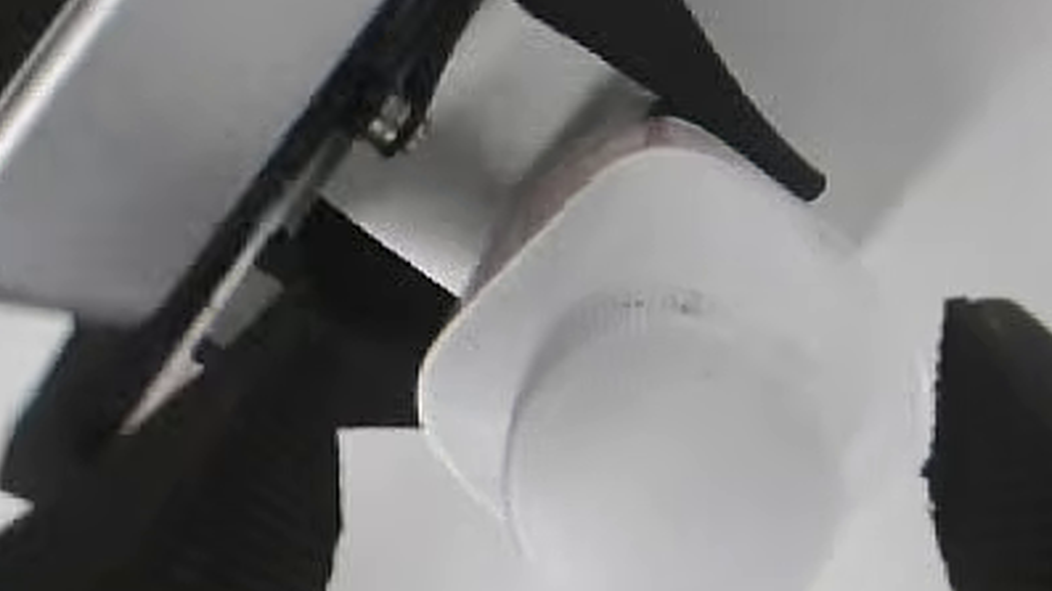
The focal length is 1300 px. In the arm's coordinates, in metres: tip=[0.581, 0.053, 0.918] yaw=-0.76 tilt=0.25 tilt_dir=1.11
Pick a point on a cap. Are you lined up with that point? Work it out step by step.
Cap: at (663, 486)
Where the gripper would land: (652, 337)
Error right in the picture ≈ 0.001 m
Error up in the picture ≈ -0.016 m
Picture right, in the arm's axes = (cos(yaw), sin(yaw)) = (cos(-0.76), sin(-0.76)) = (0.725, -0.689)
Picture up, in the arm's axes = (-sin(yaw), cos(yaw)) = (0.689, 0.725)
Move = error right × picture right + error up × picture up = 0.001 × (0.725, -0.689) + (-0.016) × (0.689, 0.725) = (-0.010, -0.012) m
Target = tip + move = (0.581, 0.053) + (-0.010, -0.012) = (0.571, 0.041) m
Distance to move = √((-0.010)² + (-0.012)²) = 0.016 m
Lined up (within 0.02 m)? 0.016 < 0.02, so yes
